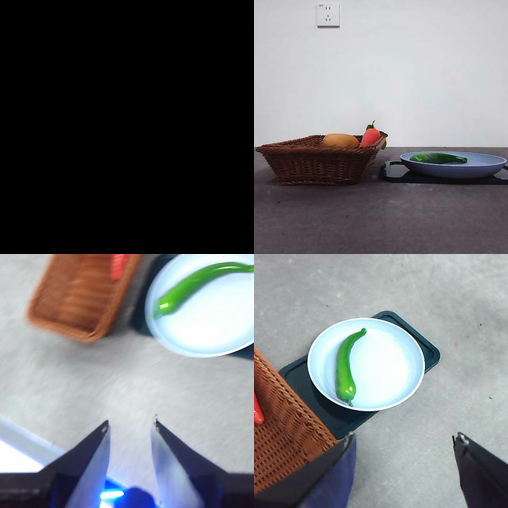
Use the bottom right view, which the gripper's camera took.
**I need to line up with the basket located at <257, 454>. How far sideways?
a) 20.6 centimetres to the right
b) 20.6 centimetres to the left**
b)

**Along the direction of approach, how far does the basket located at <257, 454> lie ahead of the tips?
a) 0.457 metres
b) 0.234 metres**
b)

